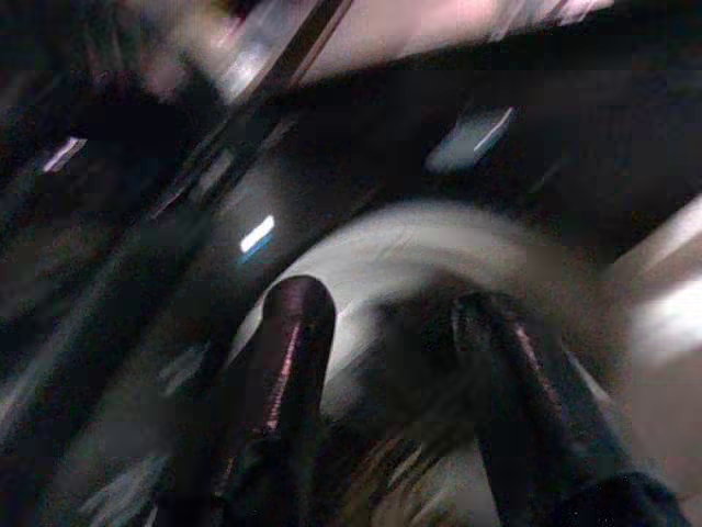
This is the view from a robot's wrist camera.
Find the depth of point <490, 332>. 8.3 cm.
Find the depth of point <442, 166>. 35.5 cm.
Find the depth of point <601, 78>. 25.4 cm.
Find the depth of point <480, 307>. 9.2 cm.
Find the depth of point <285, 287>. 9.3 cm.
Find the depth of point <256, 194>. 43.0 cm.
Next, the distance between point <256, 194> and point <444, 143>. 18.8 cm.
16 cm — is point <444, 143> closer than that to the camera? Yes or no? No.
